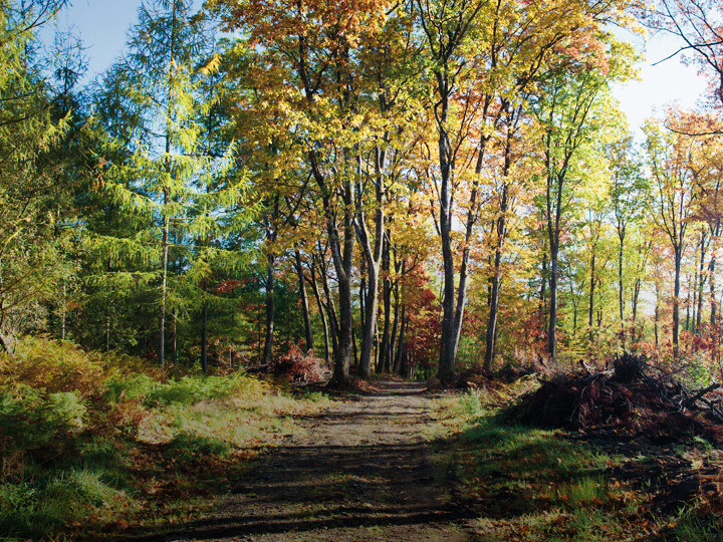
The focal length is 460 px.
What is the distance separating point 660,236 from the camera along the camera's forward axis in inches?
1255

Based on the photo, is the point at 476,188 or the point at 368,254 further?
the point at 476,188

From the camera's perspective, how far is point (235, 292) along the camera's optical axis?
23.0 meters

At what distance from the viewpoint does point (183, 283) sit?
1344 cm

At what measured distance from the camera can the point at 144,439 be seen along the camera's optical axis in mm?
6609

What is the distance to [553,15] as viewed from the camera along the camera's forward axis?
13981 millimetres

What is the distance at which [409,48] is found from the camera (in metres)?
15.5

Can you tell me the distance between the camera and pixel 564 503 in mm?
4826

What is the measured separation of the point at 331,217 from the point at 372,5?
19.8 ft

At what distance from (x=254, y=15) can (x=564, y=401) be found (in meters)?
11.5

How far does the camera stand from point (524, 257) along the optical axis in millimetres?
19809

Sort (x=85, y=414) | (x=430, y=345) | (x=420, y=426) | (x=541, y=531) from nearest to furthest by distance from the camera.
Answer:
(x=541, y=531) < (x=85, y=414) < (x=420, y=426) < (x=430, y=345)

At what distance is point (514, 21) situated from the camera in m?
15.1

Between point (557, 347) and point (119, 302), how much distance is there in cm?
2128

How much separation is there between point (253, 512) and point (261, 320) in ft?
98.3

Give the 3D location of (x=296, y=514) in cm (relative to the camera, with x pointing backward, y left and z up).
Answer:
(-462, 67, -248)

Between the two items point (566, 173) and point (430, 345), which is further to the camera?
point (430, 345)

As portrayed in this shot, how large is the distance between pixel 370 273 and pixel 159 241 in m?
6.79

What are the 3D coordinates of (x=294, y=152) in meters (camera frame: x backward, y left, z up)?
(-12.73, 1.89, 3.33)

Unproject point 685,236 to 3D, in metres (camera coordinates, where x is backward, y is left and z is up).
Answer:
(-28.70, -19.12, 2.06)

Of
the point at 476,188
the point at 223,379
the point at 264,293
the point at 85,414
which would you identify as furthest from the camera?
the point at 264,293

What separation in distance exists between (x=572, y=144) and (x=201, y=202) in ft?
50.0

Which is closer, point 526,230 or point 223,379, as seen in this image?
point 223,379
